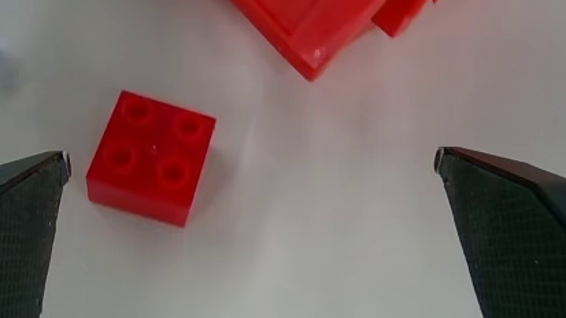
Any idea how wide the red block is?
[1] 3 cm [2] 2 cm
[1]
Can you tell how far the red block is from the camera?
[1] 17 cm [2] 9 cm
[1]
